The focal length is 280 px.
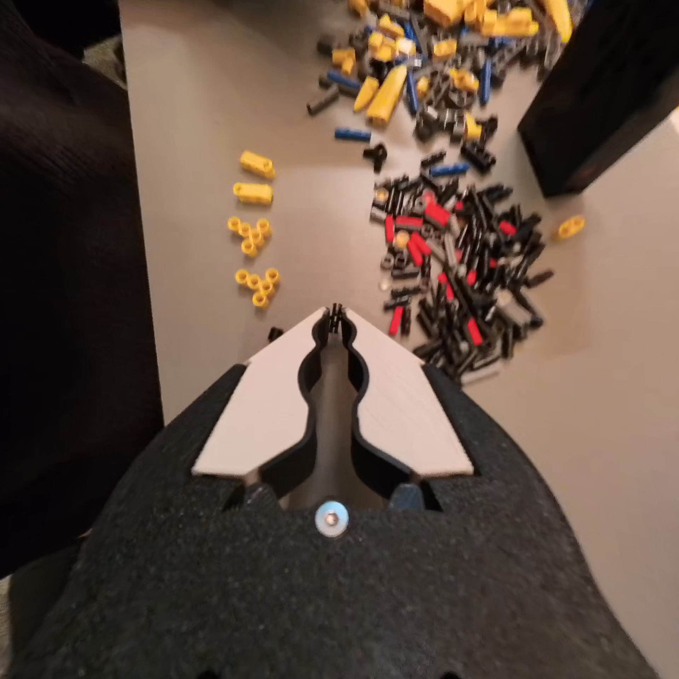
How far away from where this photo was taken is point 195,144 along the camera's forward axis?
196 millimetres

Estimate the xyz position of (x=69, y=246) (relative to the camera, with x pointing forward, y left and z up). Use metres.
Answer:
(0.164, 0.156, 0.054)

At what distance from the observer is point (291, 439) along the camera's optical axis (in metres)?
0.07

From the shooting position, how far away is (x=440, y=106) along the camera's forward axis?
0.18m

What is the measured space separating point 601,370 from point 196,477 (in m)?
0.20

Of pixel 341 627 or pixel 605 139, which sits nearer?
pixel 341 627

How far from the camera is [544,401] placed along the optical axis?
0.15 m

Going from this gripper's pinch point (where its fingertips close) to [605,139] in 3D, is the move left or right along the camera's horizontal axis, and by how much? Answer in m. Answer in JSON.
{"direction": "right", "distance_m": 0.125}

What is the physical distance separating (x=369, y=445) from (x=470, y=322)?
11.6 cm

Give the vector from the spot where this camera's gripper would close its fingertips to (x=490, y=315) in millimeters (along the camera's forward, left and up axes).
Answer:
(4, -83, -1)

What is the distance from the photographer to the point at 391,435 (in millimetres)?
72

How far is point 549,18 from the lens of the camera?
0.19 metres

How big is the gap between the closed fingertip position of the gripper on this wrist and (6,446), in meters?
0.19

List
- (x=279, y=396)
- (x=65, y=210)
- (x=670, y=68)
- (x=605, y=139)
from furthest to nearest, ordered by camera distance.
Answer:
(x=65, y=210) > (x=605, y=139) > (x=670, y=68) > (x=279, y=396)

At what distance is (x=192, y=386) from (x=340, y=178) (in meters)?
0.16

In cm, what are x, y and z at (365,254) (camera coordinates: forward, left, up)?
(17.5, -1.6, 5.2)

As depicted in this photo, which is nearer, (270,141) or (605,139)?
(605,139)

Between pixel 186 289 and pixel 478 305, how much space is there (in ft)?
0.56

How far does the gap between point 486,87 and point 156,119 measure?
0.739 feet

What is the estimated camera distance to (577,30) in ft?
0.44

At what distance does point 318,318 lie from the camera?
12.3 centimetres

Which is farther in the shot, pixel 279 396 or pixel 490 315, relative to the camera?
pixel 490 315

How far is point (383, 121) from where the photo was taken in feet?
0.61

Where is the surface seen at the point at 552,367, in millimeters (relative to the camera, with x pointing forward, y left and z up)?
(156, -117, -15)

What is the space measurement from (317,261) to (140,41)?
228mm

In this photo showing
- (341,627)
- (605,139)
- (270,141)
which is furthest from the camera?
(270,141)

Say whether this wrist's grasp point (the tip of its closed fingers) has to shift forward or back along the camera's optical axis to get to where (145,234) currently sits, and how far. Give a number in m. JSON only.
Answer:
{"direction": "forward", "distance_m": 0.031}
